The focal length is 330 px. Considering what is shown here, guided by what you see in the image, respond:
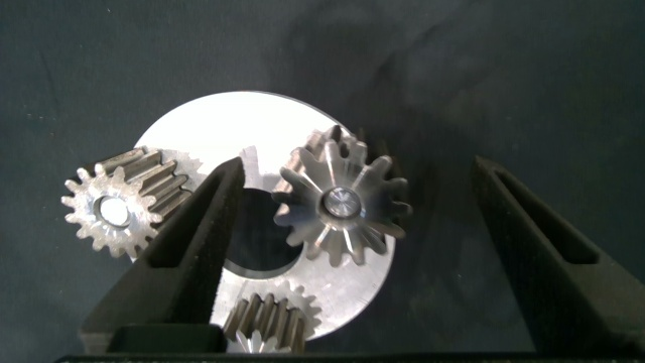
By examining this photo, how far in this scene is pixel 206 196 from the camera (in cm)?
10.1

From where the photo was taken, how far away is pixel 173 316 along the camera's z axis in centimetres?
6.8

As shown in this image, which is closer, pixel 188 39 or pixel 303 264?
pixel 188 39

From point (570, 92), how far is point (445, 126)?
51 mm

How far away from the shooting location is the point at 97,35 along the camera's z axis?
5.51 inches

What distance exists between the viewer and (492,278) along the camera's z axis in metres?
0.166

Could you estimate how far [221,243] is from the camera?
0.098 m

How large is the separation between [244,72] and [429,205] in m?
0.103

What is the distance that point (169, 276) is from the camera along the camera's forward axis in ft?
0.244

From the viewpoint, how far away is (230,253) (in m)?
0.168

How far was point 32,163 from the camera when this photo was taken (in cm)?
16.3

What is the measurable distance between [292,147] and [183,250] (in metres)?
0.062

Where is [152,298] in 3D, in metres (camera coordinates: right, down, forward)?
(-0.037, 0.025, 0.070)

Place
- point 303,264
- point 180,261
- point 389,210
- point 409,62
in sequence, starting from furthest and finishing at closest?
point 303,264, point 409,62, point 389,210, point 180,261

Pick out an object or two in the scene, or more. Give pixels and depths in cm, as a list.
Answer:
- larger gear (111, 206): 13.3 cm
- star-toothed gear (343, 206): 11.0 cm

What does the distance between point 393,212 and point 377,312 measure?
92mm

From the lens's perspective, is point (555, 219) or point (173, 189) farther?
point (173, 189)

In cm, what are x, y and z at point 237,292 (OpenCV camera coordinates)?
(-4.7, 5.8, 16.9)
